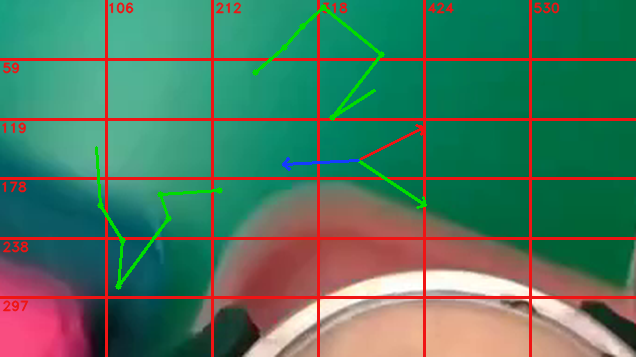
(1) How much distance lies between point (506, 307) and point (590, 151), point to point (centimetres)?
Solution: 25.4
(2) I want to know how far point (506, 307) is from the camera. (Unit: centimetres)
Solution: 7.6
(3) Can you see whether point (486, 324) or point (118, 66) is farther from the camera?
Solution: point (118, 66)
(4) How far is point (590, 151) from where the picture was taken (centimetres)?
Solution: 30.0
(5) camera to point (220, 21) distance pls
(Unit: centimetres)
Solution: 28.8
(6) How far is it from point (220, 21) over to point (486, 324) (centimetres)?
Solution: 24.1
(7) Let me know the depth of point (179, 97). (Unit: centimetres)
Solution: 28.1
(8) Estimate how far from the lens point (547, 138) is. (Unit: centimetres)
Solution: 29.9
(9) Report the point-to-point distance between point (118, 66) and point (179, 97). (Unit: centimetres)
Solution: 3.0
